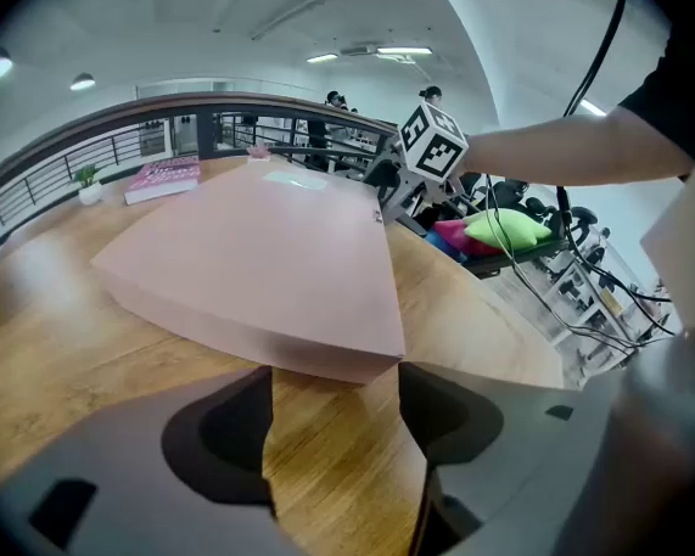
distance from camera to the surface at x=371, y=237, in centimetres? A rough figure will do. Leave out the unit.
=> 17
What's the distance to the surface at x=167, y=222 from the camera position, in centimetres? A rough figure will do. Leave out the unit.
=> 12
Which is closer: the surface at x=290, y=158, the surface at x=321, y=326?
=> surface at x=321, y=326
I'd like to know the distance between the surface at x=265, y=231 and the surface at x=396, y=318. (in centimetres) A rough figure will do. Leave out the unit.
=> 12
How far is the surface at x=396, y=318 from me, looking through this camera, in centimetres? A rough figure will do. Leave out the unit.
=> 11
